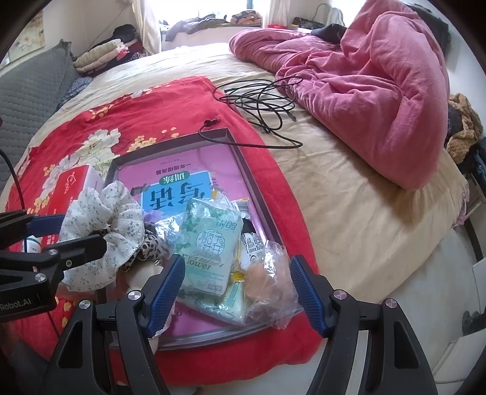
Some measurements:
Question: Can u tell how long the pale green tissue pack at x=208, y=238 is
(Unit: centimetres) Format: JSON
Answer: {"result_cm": 8.2}

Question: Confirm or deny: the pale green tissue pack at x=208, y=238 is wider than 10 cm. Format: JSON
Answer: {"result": false}

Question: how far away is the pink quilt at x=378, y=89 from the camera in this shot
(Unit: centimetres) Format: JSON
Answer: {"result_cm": 21.9}

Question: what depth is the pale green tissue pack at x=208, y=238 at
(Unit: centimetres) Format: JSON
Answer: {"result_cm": 15.7}

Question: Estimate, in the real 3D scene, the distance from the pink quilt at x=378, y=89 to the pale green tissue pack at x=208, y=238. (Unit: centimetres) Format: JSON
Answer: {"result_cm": 37.7}

